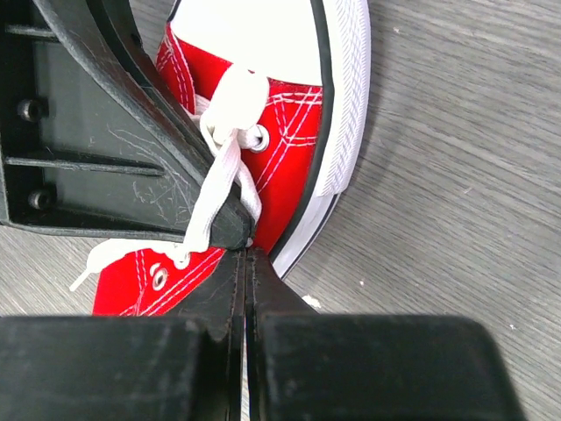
**Please verify whether the lens is less than 10 cm from the spot at pixel [407, 257]. Yes or no?**
No

**What's the distance to the spot at pixel [463, 170] from the camera position?**
14.6 cm

**depth of the spot at pixel [263, 32]**
12.4 cm

**Is the distance from the camera to the spot at pixel [17, 119] smaller than the distance from the camera to the spot at pixel [505, 90]? Yes or no?**
Yes

**What depth does the camera see the spot at pixel [395, 96] at?**
15.1 cm

